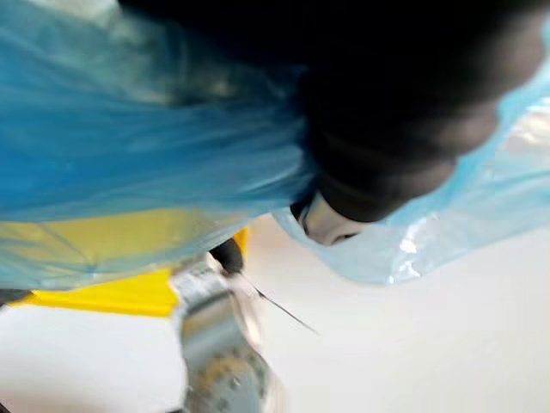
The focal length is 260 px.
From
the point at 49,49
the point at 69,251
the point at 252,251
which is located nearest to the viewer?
the point at 49,49

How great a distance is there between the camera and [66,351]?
473 millimetres

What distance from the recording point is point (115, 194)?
7.8 cm

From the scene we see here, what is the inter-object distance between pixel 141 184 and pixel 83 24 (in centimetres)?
4.1

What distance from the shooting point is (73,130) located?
0.232ft

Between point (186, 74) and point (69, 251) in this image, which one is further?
point (69, 251)

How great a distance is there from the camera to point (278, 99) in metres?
0.065

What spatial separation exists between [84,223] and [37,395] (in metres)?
0.790

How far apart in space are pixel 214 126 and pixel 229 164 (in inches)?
0.46

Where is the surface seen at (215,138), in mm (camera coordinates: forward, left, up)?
(73, 19, 21)

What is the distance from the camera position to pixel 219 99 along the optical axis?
6.8cm

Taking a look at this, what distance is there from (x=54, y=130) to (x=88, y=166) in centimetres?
1.2

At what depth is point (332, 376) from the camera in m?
0.495

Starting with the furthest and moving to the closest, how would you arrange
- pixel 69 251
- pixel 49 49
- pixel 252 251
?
pixel 252 251 → pixel 69 251 → pixel 49 49

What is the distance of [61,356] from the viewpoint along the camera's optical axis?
1.582 ft

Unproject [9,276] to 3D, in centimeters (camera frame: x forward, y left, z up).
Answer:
(9.5, 10.2, -2.3)

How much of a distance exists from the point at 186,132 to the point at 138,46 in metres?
0.023

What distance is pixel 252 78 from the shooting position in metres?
0.063

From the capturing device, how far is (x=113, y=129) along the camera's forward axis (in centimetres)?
7.2

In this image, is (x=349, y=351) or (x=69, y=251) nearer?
(x=69, y=251)

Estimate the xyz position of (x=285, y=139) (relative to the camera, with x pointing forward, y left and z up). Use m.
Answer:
(0.074, -0.001, 0.021)

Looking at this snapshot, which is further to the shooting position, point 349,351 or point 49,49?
point 349,351
